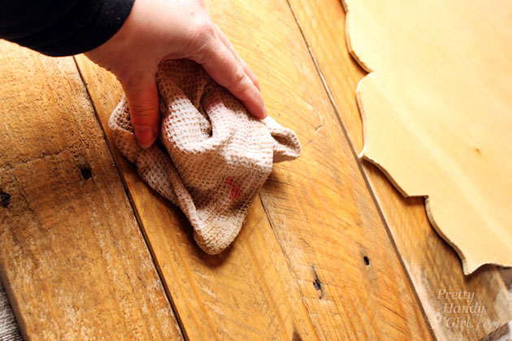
Looking through the camera, the woven rag is about 21 inches away.
For the woven rag, the width is 6 inches.
